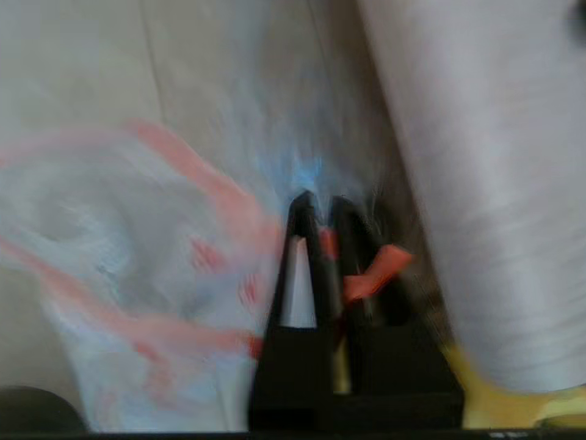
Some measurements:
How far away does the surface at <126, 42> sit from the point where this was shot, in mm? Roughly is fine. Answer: 601mm
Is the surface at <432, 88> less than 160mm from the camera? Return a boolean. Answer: false
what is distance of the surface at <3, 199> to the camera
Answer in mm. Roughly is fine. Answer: 519mm
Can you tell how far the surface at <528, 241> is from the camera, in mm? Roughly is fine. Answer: 282mm
